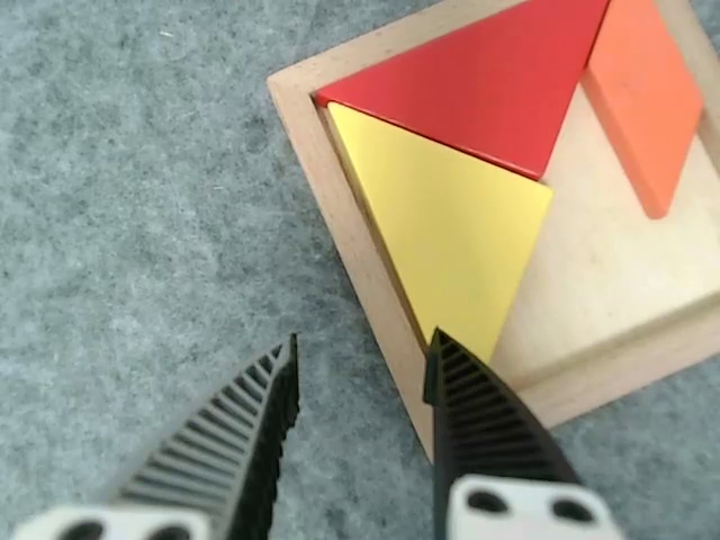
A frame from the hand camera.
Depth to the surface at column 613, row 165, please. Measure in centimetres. 13.8 cm
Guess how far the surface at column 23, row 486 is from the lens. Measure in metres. 0.140 m
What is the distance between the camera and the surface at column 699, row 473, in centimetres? 13.2 cm
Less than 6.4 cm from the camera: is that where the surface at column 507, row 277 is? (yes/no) No
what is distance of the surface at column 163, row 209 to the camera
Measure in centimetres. 14.4 cm
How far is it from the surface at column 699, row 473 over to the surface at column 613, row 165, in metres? 0.083 m
